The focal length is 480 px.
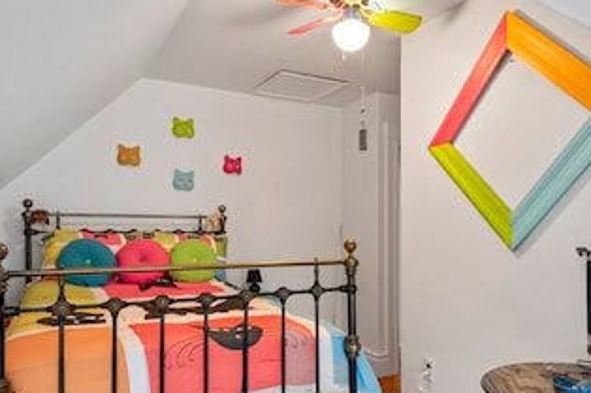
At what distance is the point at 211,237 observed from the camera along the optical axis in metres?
3.61

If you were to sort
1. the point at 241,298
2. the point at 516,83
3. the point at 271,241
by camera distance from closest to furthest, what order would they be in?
the point at 241,298 → the point at 516,83 → the point at 271,241

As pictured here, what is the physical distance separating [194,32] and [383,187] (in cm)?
186

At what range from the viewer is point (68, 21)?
63.7 inches

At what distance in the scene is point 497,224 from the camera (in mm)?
2125

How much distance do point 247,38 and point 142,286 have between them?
5.15ft

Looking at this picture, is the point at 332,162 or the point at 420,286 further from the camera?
the point at 332,162

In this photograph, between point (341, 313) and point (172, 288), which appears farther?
point (341, 313)

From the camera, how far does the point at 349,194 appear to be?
13.8ft

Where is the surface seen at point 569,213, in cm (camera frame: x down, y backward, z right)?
(7, -187, 110)

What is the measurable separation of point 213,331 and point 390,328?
2.45 meters

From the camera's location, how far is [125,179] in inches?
140

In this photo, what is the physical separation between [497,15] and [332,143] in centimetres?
221

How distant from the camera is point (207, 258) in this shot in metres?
2.92

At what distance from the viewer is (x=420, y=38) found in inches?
104

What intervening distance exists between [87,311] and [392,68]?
257 centimetres

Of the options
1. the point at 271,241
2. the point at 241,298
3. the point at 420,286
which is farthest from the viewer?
the point at 271,241

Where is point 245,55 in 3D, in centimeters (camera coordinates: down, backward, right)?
(-89, -318, -31)

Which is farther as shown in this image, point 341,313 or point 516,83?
point 341,313

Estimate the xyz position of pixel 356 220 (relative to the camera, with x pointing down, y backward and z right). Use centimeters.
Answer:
(22, -405, 53)

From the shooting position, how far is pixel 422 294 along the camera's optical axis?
8.39 ft

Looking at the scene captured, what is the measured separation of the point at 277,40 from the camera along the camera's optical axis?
294cm

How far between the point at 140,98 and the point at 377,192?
1.94 meters
